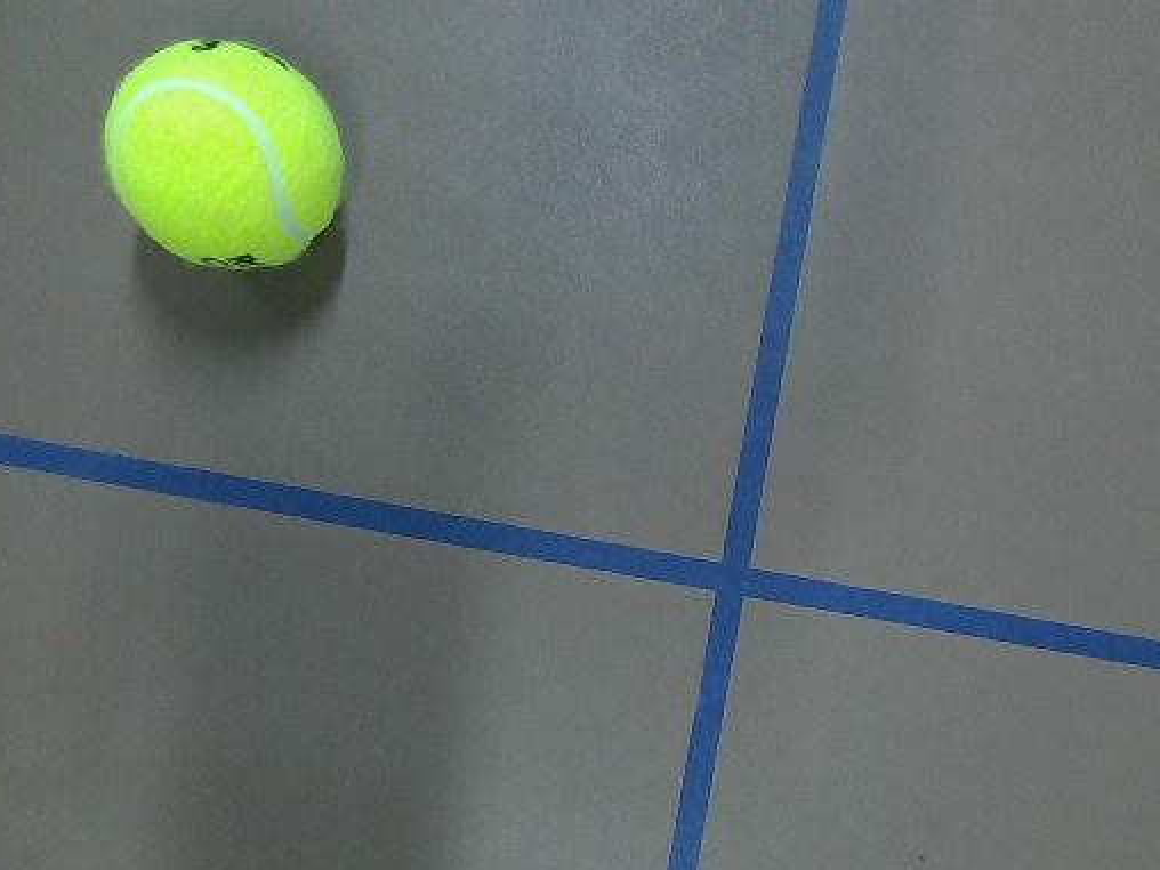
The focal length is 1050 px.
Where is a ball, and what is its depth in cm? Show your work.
Position in the image: (222, 142)
Edges: (106, 154), (341, 154)
Apparent size = 341 - 106 = 235 px
Physical size ≈ 6.7 cm
Distance = focal length * physical size / apparent size = 1050 * 6.7 / 235 = 29.9 cm
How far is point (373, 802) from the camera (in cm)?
35.9
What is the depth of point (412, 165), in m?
0.365
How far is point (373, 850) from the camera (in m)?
0.358
